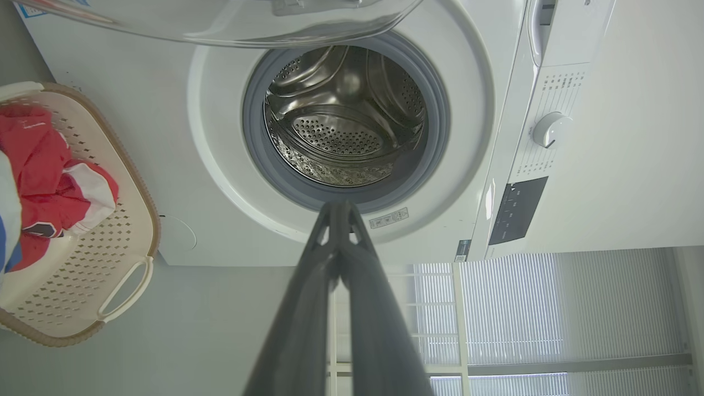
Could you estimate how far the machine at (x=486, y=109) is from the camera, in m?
0.417 metres
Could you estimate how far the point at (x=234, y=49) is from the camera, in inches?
15.2 inches
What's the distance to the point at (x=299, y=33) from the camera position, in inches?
14.6 inches
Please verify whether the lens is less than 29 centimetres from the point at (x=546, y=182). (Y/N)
N
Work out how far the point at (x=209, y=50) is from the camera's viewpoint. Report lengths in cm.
38.6 centimetres
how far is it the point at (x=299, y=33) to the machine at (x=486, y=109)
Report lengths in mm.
298 millimetres
